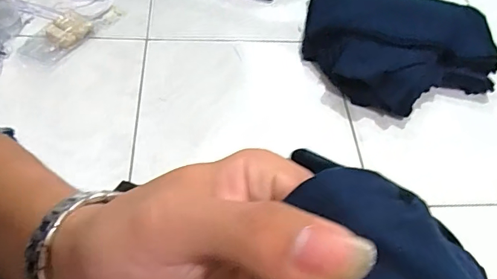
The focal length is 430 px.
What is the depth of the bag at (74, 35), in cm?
88.7
